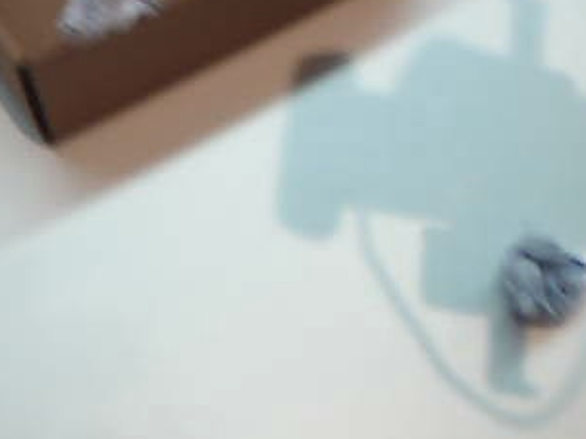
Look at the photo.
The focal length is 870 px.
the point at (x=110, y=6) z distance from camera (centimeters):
37.3
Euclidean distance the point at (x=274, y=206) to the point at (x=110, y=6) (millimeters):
105
